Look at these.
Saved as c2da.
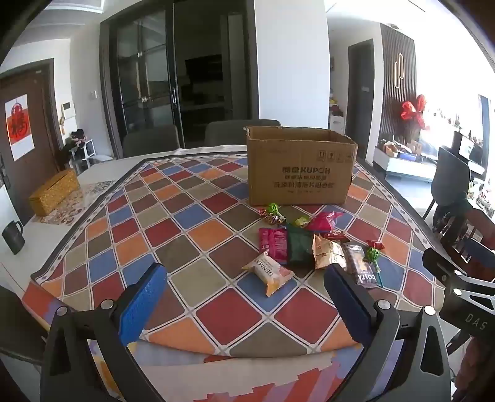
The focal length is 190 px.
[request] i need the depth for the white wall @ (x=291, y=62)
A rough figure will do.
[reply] Around 112 centimetres
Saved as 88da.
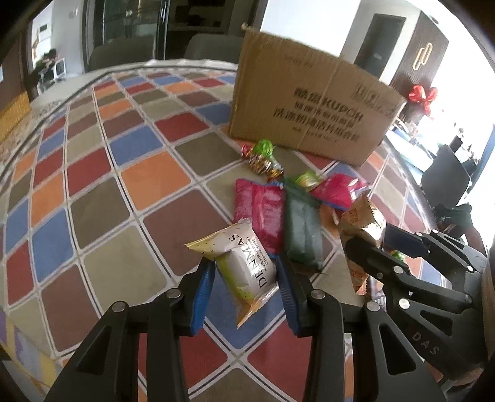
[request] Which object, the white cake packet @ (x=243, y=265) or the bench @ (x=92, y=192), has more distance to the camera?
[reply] The bench
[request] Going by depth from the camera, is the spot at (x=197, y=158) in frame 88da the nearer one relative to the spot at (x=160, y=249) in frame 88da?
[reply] No
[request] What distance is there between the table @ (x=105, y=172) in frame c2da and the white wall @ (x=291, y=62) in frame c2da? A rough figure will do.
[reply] Around 147 centimetres
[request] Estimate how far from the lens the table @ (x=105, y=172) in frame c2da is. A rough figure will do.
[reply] Around 73 centimetres
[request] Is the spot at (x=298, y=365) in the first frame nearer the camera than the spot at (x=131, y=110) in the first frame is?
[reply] Yes
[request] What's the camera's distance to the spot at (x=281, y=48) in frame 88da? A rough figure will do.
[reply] Around 14 centimetres
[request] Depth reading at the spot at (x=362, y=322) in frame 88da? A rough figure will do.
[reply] Around 6 centimetres
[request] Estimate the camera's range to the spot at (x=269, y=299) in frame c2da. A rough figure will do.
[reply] Around 24 centimetres
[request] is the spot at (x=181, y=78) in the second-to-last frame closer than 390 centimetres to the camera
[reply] Yes
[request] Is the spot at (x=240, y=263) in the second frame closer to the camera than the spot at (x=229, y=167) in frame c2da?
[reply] Yes
